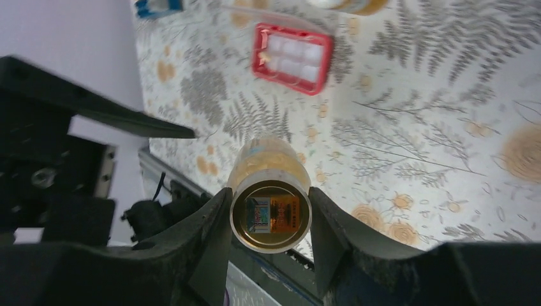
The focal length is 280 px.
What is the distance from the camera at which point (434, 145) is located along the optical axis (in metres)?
0.257

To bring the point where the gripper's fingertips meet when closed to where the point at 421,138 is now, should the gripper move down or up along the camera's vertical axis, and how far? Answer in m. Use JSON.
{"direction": "up", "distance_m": 0.035}

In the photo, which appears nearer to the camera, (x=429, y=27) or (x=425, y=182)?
(x=429, y=27)

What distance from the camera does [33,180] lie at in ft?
0.636

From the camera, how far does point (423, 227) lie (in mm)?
285

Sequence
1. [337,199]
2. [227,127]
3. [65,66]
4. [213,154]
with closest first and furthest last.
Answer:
1. [337,199]
2. [227,127]
3. [213,154]
4. [65,66]

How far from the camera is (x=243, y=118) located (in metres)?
0.441

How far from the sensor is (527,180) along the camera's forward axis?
21.7 cm

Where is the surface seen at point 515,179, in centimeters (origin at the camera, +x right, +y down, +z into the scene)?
(19.7, 1.9, 22.2)

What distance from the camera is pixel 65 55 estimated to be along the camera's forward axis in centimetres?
62.6

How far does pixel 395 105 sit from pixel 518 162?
4.27 inches

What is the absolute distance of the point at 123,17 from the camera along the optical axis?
2.249 ft

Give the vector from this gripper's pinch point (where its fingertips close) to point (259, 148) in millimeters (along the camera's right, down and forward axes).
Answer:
(-8, -23, 26)

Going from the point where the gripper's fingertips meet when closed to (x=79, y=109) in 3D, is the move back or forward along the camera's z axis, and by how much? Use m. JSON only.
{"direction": "forward", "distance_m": 0.041}

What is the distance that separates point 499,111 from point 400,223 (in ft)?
0.470

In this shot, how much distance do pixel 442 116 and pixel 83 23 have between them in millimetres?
757

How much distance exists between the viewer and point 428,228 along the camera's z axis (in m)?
0.282

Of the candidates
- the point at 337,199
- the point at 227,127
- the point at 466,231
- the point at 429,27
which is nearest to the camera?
the point at 429,27

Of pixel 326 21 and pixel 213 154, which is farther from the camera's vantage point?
pixel 213 154

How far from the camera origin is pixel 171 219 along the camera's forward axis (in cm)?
57.6

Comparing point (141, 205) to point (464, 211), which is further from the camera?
point (141, 205)

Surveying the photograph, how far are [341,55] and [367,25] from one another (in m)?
0.038

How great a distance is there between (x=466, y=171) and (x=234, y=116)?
0.327m

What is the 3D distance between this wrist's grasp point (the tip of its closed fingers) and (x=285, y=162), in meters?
0.017

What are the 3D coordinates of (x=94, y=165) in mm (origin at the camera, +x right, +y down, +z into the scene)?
(-148, 8, 227)

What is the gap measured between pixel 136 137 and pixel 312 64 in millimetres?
653

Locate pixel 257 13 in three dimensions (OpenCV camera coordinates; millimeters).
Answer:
(-21, -190, 364)
